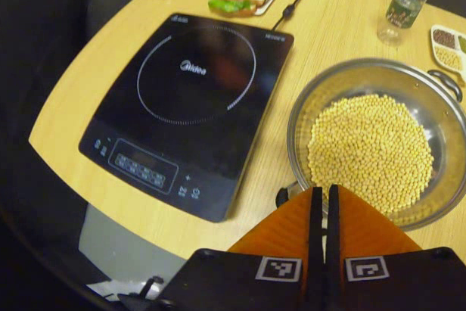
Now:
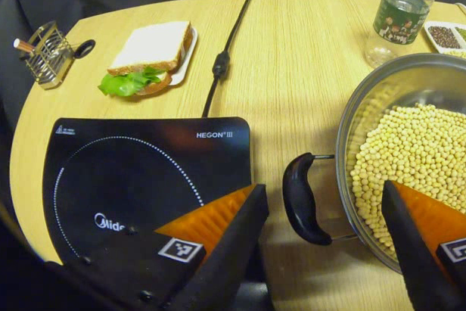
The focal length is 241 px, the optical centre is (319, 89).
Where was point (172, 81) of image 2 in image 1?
[256, 12]
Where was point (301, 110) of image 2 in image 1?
[323, 48]
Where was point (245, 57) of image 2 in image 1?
[304, 11]
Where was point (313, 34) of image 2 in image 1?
[350, 11]
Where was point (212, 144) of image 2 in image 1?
[269, 43]
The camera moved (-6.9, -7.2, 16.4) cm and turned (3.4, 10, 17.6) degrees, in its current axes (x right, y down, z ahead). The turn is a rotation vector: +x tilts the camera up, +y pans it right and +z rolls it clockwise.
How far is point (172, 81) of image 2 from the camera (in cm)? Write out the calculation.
Match in image 1: (256, 12)
Lens distortion: too large to triangulate
Estimated depth ≈ 25.6 cm
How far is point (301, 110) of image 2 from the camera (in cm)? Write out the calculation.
Match in image 1: (323, 48)
Lens distortion: too large to triangulate
Estimated depth ≈ 26.9 cm
